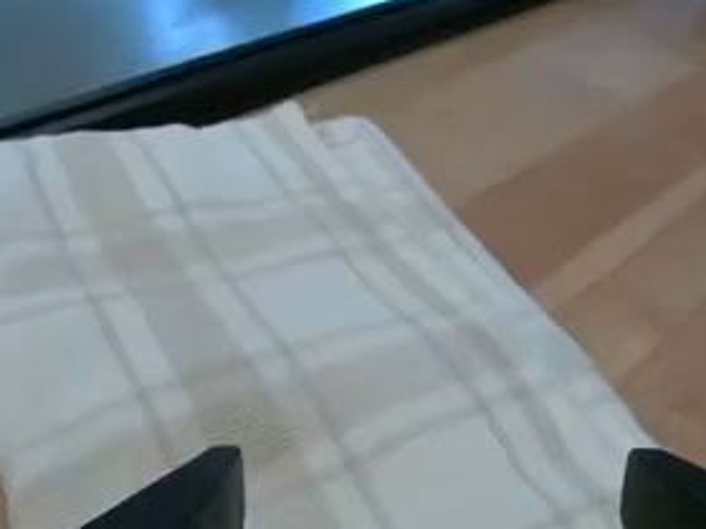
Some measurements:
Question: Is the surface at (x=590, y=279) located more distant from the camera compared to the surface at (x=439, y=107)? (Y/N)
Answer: N

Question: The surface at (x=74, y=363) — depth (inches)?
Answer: approx. 8.9 inches

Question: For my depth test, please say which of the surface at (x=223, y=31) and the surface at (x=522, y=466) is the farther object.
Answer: the surface at (x=223, y=31)

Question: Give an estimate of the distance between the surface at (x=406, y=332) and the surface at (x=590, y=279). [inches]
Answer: approx. 4.0 inches

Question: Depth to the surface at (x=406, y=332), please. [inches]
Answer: approx. 9.6 inches

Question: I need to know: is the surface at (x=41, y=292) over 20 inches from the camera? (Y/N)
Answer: N

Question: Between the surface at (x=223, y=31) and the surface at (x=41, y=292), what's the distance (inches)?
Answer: approx. 85.3 inches

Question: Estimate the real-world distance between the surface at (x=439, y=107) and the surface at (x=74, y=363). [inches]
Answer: approx. 9.1 inches

